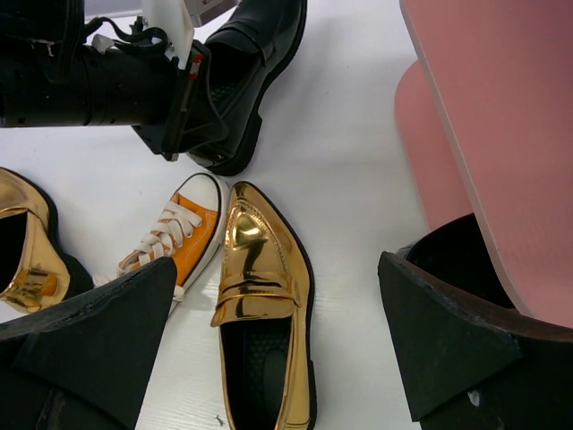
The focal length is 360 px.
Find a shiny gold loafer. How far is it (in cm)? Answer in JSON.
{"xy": [263, 311], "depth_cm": 33.2}
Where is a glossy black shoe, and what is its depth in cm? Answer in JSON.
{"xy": [255, 45], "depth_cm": 40.5}
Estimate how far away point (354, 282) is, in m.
0.405
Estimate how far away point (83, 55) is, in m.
0.236
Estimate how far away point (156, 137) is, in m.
0.309
